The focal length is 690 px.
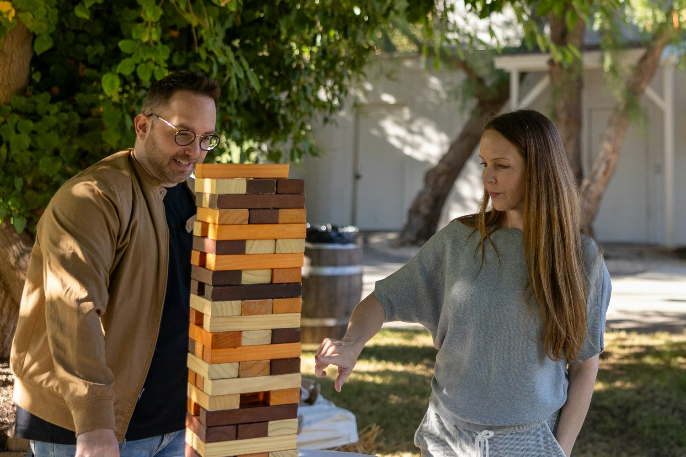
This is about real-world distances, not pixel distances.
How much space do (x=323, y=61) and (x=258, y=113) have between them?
450 mm

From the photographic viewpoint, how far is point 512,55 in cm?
1118

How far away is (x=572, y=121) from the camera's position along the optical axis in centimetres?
984

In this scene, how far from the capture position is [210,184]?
139 cm

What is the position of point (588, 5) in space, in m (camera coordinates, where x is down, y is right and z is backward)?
(-1.22, 1.34, -3.78)

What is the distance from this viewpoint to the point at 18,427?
1695mm

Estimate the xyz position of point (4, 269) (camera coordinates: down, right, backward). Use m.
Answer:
(0.15, -1.28, -2.61)

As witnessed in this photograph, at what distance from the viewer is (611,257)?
10.6 metres

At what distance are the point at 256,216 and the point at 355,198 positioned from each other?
1291 centimetres

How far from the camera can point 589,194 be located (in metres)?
10.1

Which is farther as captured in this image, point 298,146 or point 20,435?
point 298,146

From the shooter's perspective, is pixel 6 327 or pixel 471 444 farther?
pixel 6 327

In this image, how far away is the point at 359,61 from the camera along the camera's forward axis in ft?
11.5

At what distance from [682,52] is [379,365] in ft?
24.8

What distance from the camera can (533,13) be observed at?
1063 cm

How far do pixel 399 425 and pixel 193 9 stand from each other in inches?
109

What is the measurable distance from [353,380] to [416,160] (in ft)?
29.8

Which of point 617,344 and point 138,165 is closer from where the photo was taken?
point 138,165

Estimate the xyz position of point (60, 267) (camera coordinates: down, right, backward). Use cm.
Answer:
(8, -61, -149)

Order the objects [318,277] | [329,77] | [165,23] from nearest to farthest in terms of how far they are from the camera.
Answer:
[165,23] → [329,77] → [318,277]

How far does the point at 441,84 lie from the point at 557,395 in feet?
40.4

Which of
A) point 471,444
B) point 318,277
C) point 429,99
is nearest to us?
point 471,444

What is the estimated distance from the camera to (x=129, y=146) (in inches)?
100
